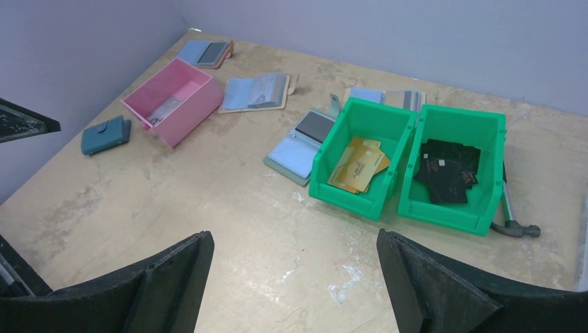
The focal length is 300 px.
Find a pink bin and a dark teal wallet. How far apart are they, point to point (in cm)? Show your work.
Pink bin: pixel (162, 96), depth: about 73.8 cm
Dark teal wallet: pixel (105, 135), depth: about 69.7 cm
Offset across the image: about 15.4 cm
Depth offset = 73.8 - 69.7 = 4.1 cm
Distance = sqrt(offset across the image^2 + depth offset^2) = sqrt(15.4^2 + 4.1^2) = 15.9 cm
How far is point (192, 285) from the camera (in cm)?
11.7
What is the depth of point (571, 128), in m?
0.50
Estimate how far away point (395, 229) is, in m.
0.47
